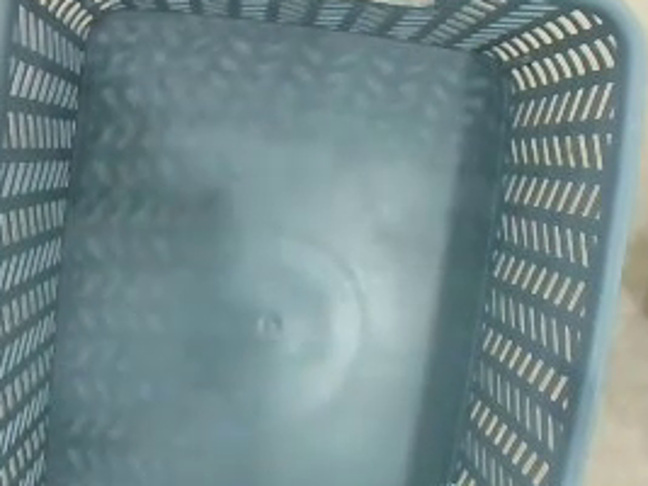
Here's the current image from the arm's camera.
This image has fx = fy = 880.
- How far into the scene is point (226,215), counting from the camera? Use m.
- around 0.402 m
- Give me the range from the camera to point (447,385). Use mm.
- around 423 mm
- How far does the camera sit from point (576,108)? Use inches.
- around 13.2 in
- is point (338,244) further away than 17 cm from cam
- yep
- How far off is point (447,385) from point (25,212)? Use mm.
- around 217 mm
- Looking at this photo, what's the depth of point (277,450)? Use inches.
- around 16.5 in
